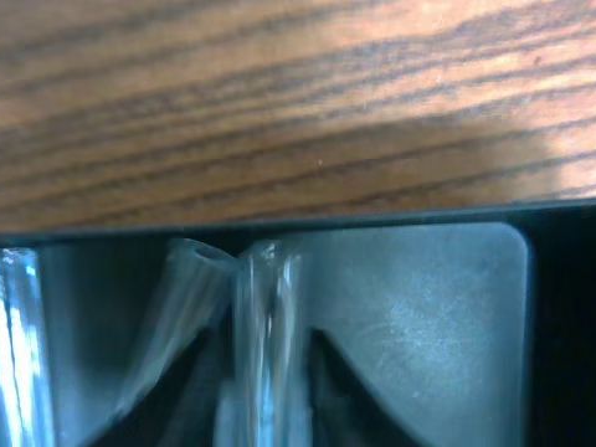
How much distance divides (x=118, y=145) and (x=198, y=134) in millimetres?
24

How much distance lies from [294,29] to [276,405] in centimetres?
11.1

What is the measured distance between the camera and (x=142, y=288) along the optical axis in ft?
0.386

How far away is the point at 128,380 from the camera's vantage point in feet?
0.399

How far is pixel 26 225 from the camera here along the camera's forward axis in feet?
0.379

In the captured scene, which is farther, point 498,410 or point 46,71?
point 498,410

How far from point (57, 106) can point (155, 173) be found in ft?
0.114

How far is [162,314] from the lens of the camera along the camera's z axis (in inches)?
4.67

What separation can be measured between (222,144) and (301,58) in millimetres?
34

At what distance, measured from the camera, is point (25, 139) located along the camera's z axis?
113 mm

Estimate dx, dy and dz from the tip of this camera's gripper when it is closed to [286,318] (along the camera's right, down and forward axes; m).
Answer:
(0.004, -0.002, 0.024)

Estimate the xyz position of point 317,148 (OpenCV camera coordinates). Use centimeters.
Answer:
(0.5, -2.2, 12.1)

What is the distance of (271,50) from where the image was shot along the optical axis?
0.117 m

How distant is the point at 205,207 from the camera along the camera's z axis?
0.393 ft

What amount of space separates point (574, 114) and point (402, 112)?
5.2 centimetres

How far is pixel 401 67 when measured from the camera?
4.78 inches

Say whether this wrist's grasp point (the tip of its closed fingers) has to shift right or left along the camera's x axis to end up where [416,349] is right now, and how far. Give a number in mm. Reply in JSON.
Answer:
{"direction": "right", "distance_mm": 45}

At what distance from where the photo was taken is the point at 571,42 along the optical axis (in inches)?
4.94

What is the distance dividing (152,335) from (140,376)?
14mm

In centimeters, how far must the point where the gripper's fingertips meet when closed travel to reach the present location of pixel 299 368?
3.0

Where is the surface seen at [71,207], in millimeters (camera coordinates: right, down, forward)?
(-68, -5, 116)

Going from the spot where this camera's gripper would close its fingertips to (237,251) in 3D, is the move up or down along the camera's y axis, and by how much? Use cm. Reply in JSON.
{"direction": "up", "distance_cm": 2.2}

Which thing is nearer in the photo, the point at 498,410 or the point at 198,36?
the point at 198,36

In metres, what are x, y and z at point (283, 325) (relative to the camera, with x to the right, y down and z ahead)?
(-0.005, 0.031, 0.121)
